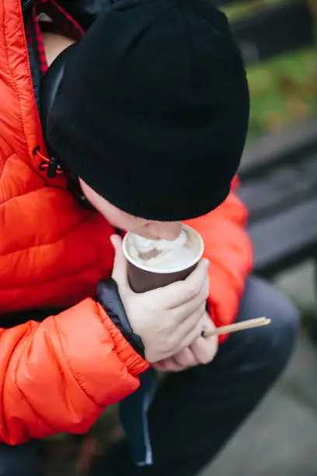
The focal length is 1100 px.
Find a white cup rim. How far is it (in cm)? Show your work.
Position in the image: (165, 270)
Opposite edges: (128, 260), (203, 252)
Size in the image = √((203 - 128)² + (260 - 252)²) = 75 px
Actual size ≈ 7.4 cm
Depth = focal length × actual size / size in the image = 1100 × 7.4 / 75 = 108.5 cm
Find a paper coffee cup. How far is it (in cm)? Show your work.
Position in the image: (161, 275)
Opposite edges: (129, 279), (203, 248)
Size in the image = √((203 - 129)² + (279 - 248)²) = 80 px
Actual size ≈ 8.2 cm
Depth = focal length × actual size / size in the image = 1100 × 8.2 / 80 = 112.8 cm
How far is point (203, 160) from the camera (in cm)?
105.0
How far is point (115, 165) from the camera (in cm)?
105.5
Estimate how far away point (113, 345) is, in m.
1.12
